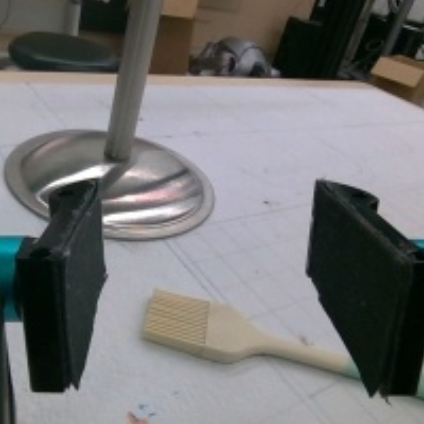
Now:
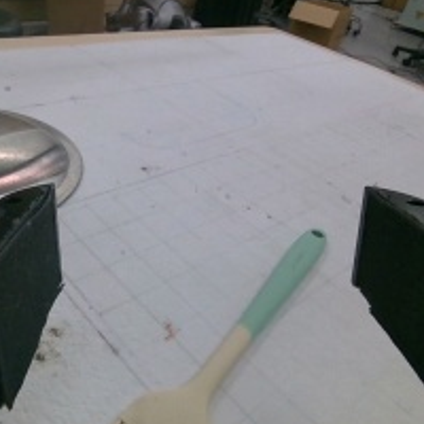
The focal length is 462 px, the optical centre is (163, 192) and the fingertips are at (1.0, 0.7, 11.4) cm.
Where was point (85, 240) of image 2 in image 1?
[224, 257]
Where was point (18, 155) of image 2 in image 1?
[153, 174]
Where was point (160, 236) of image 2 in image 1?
[287, 263]
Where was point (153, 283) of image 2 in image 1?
[285, 301]
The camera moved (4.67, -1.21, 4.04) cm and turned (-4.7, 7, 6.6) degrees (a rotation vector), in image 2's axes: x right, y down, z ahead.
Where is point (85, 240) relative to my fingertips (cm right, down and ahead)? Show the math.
Match in image 1: (224, 257)
Lens distortion: small
Corrected for the turn = (224, 257) rotated by (4.7, -7, -6.6) degrees = (172, 214)
Shift in x = 172 - 85 = 87 px
Pixels from centre = 172 - 163 = 9 px
Depth = (focal length * move right - pixels from centre * move ahead) / shift = (462 * 4.67 - 9 * 4.04) / 87 = (2157.54 - 36.36) / 87 = 2121.18 / 87 = 24.4 cm
Right of the camera = (x - centre x) * depth / focal length = (85 - 163) * 24.4 / 462 = -4.1 cm
Down from the camera = (y - centre y) * depth / focal length = (240 - 192) * 24.4 / 462 = 2.5 cm
Offset = (right, down, depth) - fingertips = (-4.1, 2.5, 24.4) - (1.0, 0.7, 11.4) = (-5.1, 1.8, 13.0) cm
Would closing now pinch that exact spot? no
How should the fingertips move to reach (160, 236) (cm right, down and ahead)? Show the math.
Match in image 1: (287, 263)
Lens distortion: small
Corrected for the turn = (287, 263) rotated by (4.7, -7, -6.6) degrees = (232, 212)
Shift in x = 232 - 160 = 72 px
Pixels from centre = 232 - 163 = 69 px
Depth = (focal length * move right - pixels from centre * move ahead) / shift = (462 * 4.67 - 69 * 4.04) / 72 = (2157.54 - 278.76) / 72 = 1878.78 / 72 = 26.1 cm
Right of the camera = (x - centre x) * depth / focal length = (160 - 163) * 26.1 / 462 = -0.2 cm
Down from the camera = (y - centre y) * depth / focal length = (236 - 192) * 26.1 / 462 = 2.5 cm
Offset = (right, down, depth) - fingertips = (-0.2, 2.5, 26.1) - (1.0, 0.7, 11.4) = (-1.2, 1.8, 14.7) cm
Would closing now pinch that exact spot? no
